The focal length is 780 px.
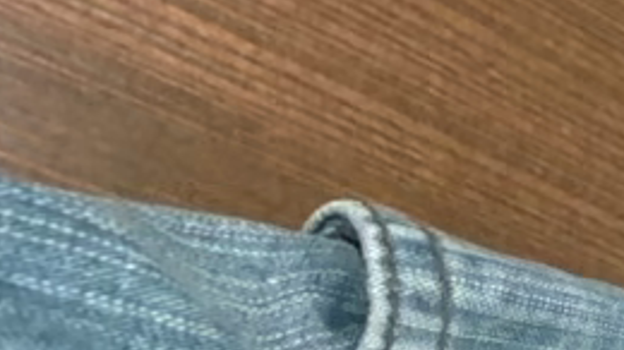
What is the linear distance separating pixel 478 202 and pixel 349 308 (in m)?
0.038

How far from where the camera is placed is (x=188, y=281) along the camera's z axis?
107 millimetres

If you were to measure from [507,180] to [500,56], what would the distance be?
0.086 ft

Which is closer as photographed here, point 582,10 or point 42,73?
point 42,73

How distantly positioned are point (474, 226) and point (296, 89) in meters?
0.039

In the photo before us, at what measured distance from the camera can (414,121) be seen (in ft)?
0.459

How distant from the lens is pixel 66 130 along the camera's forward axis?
0.121 m

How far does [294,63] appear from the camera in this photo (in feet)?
0.449

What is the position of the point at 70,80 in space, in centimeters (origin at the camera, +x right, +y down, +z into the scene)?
(-3.5, -1.4, 12.4)

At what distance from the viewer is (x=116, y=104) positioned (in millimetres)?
125

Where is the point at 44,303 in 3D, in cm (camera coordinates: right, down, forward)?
(-3.2, 1.6, 10.1)

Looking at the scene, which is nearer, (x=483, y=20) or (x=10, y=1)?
(x=10, y=1)

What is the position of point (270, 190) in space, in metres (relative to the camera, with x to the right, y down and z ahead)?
(-0.006, 0.003, 0.127)

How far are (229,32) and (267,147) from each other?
2.1 centimetres

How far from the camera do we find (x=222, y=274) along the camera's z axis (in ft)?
0.359

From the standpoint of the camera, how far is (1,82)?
0.121m

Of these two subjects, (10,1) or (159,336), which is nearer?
(159,336)

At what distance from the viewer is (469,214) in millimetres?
136

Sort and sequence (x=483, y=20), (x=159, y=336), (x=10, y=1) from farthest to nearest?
(x=483, y=20), (x=10, y=1), (x=159, y=336)

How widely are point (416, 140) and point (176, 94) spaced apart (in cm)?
4.1

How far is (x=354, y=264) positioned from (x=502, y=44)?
63 millimetres

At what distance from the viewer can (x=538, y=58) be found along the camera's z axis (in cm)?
15.4

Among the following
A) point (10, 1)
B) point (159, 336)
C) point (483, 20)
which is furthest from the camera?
point (483, 20)
